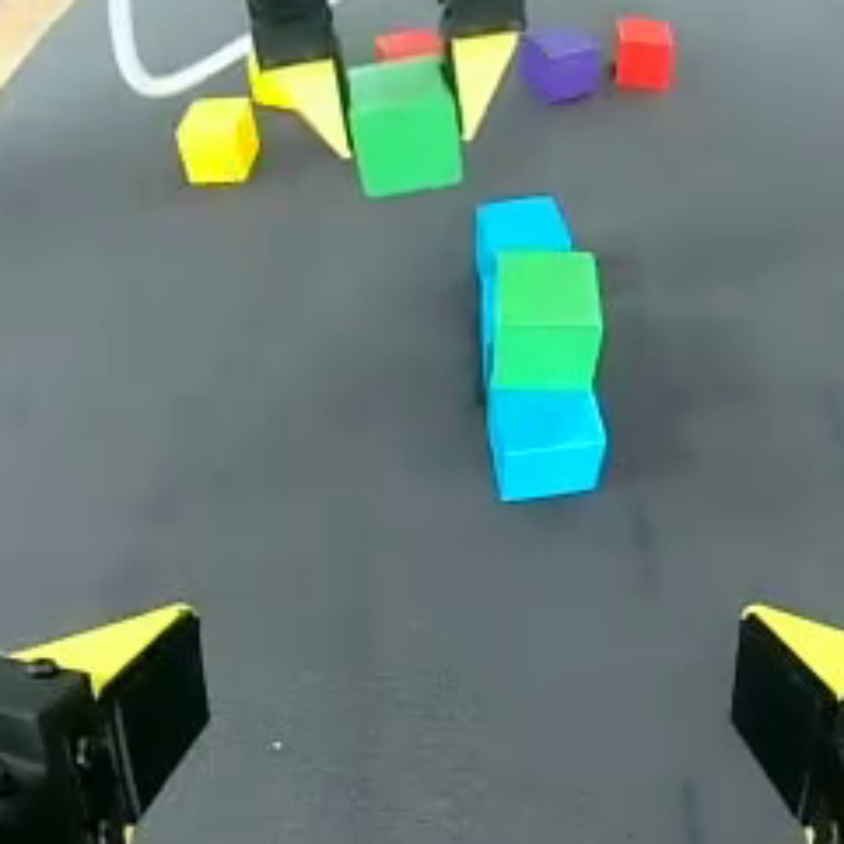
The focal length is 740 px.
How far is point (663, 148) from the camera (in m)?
0.35
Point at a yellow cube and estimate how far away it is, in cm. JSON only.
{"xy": [218, 141], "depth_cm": 31.8}
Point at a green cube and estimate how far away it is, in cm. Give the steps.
Position in the image: (407, 138)
Endpoints: (351, 135), (455, 119)
Span in the image = sqrt((455 - 351)^2 + (135 - 119)^2) = 105 px
Physical span ≈ 3.0 cm
Distance from the camera = focal length * physical span / span in the image = 740 * 3.0 / 105 = 21.1 cm
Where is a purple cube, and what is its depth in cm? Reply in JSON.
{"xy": [562, 61], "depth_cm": 36.2}
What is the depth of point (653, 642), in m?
0.20
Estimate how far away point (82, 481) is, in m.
0.23
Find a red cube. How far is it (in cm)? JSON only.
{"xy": [649, 43], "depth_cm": 37.4}
